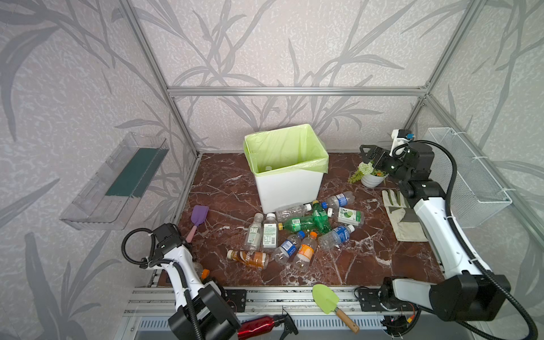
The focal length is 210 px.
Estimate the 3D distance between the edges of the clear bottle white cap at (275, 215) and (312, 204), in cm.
17.4
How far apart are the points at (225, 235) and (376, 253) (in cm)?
64.8
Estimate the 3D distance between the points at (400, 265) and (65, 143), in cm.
117.0
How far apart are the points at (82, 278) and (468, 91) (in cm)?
141.0
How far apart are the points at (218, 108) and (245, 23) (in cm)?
41.2
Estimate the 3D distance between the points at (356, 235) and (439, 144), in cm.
48.7
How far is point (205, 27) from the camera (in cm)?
79.4
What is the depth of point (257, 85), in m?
0.97
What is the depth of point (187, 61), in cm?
88.2
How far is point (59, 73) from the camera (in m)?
0.53
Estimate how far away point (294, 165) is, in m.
0.76
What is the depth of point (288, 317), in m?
0.70
